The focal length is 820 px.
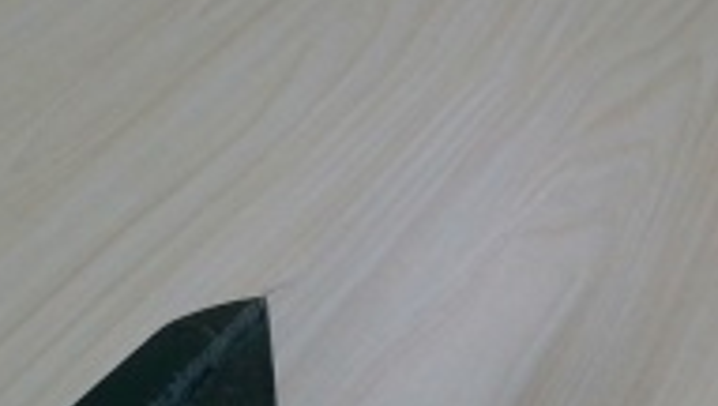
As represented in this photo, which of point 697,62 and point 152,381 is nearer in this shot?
point 152,381

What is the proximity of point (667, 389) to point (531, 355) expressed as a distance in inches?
1.76

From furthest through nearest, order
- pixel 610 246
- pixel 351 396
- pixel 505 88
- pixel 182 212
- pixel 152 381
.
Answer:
pixel 505 88, pixel 182 212, pixel 610 246, pixel 351 396, pixel 152 381

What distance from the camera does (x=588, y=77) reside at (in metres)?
0.331

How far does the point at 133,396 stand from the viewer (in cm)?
7.7

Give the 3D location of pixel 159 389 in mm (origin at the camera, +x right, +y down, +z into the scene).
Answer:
(-18, 17, 78)

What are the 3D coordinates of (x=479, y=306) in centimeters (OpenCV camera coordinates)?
(4.0, 3.4, 26.8)

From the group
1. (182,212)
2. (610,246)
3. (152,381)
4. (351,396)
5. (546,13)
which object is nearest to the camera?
(152,381)

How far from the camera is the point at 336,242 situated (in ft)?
0.947

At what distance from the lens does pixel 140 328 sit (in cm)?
27.4

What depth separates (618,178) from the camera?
298 millimetres

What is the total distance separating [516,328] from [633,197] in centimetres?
7.2

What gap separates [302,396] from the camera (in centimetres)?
25.4

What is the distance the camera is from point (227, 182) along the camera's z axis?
31.0 cm

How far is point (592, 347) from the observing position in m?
0.255

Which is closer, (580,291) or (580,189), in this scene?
(580,291)

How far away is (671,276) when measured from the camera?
0.269 meters

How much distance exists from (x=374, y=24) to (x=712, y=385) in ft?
0.670

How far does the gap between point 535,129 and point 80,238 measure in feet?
0.547

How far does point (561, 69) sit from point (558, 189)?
0.210 ft

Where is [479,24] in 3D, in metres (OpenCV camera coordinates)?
(0.052, -0.076, 0.355)

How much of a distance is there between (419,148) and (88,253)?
0.393ft

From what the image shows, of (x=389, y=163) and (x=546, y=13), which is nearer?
(x=389, y=163)
